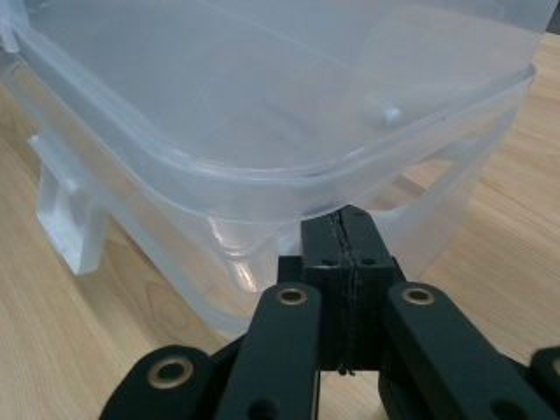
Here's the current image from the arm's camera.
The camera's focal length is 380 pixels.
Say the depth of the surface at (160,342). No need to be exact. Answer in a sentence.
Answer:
The picture puts the surface at (160,342) at a depth of 0.23 m.
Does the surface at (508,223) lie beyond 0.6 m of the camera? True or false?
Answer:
false
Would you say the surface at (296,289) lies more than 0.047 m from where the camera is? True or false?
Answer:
true
